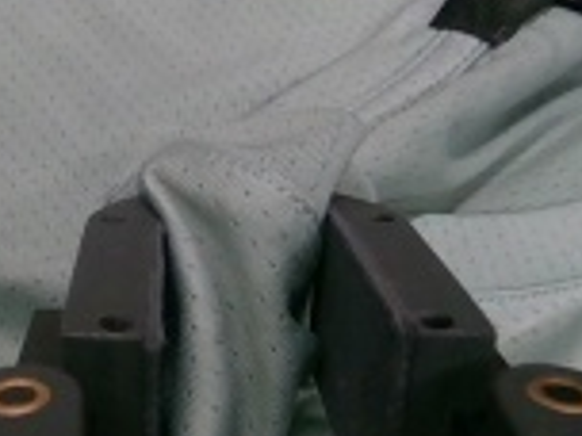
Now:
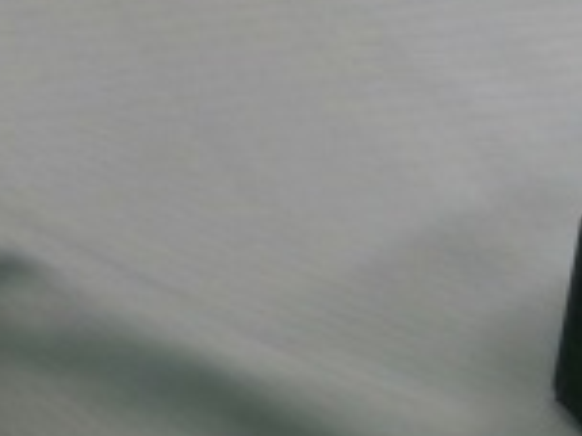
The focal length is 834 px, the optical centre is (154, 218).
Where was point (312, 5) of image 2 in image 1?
out of view
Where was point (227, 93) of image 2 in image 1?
out of view
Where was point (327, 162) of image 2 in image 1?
out of view
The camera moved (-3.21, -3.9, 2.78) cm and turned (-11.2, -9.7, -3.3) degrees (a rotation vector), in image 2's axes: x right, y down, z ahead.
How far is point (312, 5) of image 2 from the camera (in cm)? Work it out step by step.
In image 1: out of view, so can't triangulate
Depth ≈ 12.1 cm
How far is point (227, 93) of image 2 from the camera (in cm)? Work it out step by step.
In image 1: out of view, so can't triangulate
Depth ≈ 11.7 cm
